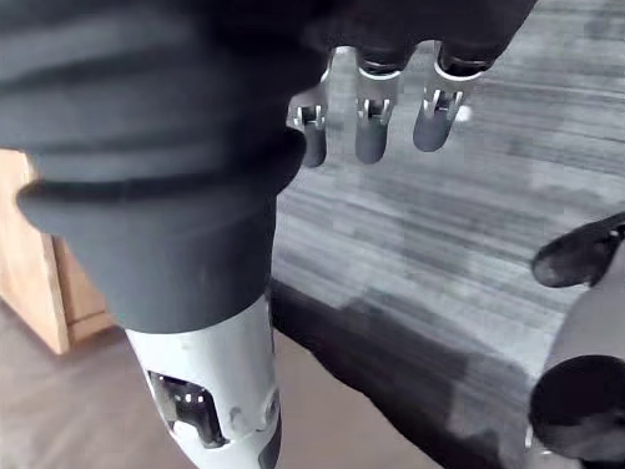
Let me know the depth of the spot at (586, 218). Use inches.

About 19.4 inches.

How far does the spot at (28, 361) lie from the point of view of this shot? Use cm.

About 66.2 centimeters.

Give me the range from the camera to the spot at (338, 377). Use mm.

About 740 millimeters.

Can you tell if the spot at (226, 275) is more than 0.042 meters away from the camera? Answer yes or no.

Yes.

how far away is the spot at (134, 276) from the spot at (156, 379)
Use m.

About 0.068 meters.

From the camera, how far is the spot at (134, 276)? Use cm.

About 6.5 centimeters.

